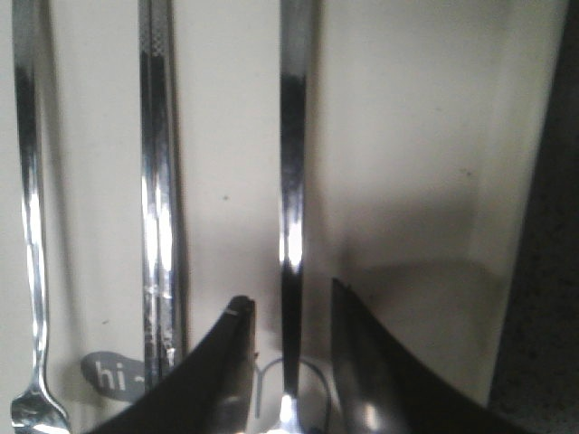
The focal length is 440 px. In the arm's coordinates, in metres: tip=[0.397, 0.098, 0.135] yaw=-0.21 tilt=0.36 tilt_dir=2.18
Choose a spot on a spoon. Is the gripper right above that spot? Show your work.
Spoon: at (37, 413)
Where the gripper would land: (312, 307)
Error right in the picture ≈ -0.092 m
Error up in the picture ≈ -0.039 m
Picture right, in the arm's axes = (cos(yaw), sin(yaw)) = (cos(-0.21), sin(-0.21)) = (0.978, -0.208)
Picture up, in the arm's axes = (-sin(yaw), cos(yaw)) = (0.208, 0.978)
Move = error right * picture right + error up * picture up = -0.092 * (0.978, -0.208) + (-0.039) * (0.208, 0.978) = (-0.098, -0.019) m
Goal = tip + move = (0.397, 0.098) + (-0.098, -0.019) = (0.299, 0.079) m
Distance to move = sqrt((-0.098)^2 + (-0.019)^2) = 0.100 m
Lined up (within 0.02 m)? 0.100 >= 0.02, so no
